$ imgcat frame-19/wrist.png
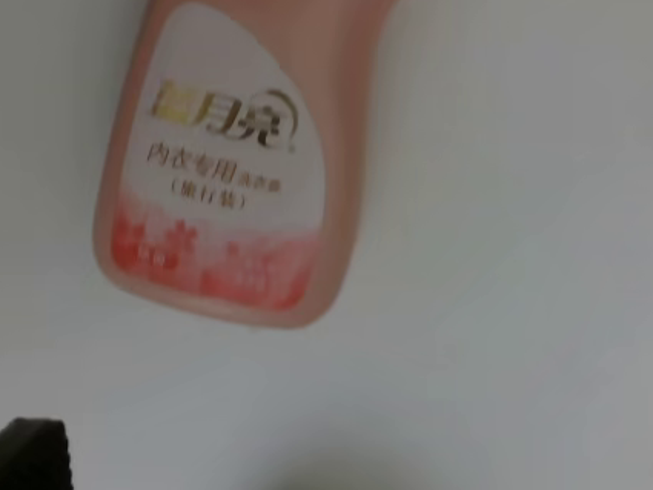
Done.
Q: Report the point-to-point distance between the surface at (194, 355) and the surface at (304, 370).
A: 2.6 cm
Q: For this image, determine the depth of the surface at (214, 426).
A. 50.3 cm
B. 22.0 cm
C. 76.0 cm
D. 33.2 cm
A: B
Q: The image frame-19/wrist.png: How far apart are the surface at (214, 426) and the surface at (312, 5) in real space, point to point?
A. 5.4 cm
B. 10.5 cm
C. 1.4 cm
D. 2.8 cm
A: B
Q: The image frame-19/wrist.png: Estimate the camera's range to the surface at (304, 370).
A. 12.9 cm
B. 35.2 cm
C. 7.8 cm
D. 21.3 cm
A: D
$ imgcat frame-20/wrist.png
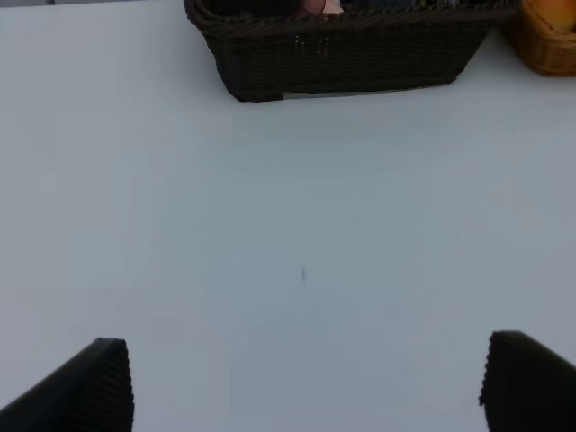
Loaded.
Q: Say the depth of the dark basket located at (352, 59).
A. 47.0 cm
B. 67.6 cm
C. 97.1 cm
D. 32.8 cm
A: A
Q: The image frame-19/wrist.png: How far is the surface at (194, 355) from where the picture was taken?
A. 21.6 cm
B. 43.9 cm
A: A
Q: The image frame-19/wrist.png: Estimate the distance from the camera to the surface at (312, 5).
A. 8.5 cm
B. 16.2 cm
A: B
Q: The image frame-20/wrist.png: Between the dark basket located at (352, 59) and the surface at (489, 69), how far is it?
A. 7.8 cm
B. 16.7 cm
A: B
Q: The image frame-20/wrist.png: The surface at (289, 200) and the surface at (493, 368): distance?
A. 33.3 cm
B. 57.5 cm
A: A
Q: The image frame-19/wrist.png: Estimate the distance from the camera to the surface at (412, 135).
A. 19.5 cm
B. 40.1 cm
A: A
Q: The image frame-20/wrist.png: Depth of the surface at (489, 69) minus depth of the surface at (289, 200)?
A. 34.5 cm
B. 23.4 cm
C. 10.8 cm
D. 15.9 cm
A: C
